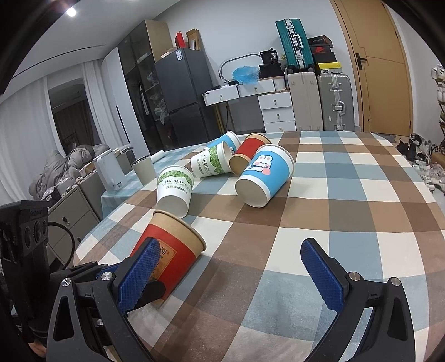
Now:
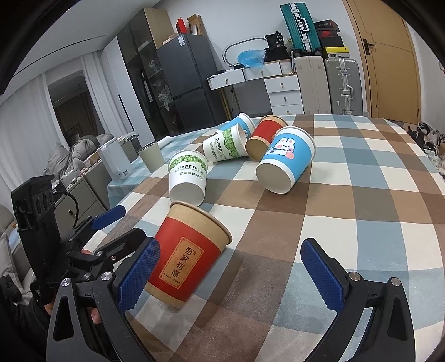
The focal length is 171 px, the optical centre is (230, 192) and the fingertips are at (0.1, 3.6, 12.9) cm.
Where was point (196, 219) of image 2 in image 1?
[174, 226]
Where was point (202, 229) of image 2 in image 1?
[179, 235]
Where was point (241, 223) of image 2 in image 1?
[219, 234]
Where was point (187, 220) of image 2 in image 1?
[166, 227]
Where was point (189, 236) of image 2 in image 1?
[167, 241]
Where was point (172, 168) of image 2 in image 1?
[160, 181]
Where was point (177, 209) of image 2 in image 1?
[158, 217]
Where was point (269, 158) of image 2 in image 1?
[247, 174]
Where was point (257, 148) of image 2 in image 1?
[239, 165]
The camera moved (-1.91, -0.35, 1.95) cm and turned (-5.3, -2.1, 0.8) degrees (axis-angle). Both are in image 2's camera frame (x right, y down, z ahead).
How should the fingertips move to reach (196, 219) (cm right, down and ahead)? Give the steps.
Same point in image 1: (174, 226)
Lens distortion: too large to triangulate
Depth by eye ≈ 14.3 cm
Right of the camera = (x - centre x) · depth / focal length = (196 - 230) · 14.3 / 171 = -2.8 cm
Down from the camera = (y - centre y) · depth / focal length = (219 - 192) · 14.3 / 171 = 2.3 cm
Offset = (right, down, depth) - fingertips = (-2.8, 2.3, 14.3) - (0.1, 3.6, 12.9) = (-2.9, -1.3, 1.4) cm
Is that point where the fingertips would close? no
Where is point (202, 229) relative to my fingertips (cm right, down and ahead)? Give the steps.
Same point in image 1: (179, 235)
Lens distortion: too large to triangulate
Depth by eye ≈ 14.2 cm
Right of the camera = (x - centre x) · depth / focal length = (202 - 230) · 14.2 / 171 = -2.3 cm
Down from the camera = (y - centre y) · depth / focal length = (229 - 192) · 14.2 / 171 = 3.1 cm
Offset = (right, down, depth) - fingertips = (-2.3, 3.1, 14.2) - (0.1, 3.6, 12.9) = (-2.4, -0.5, 1.3) cm
Is that point where the fingertips would close? maybe
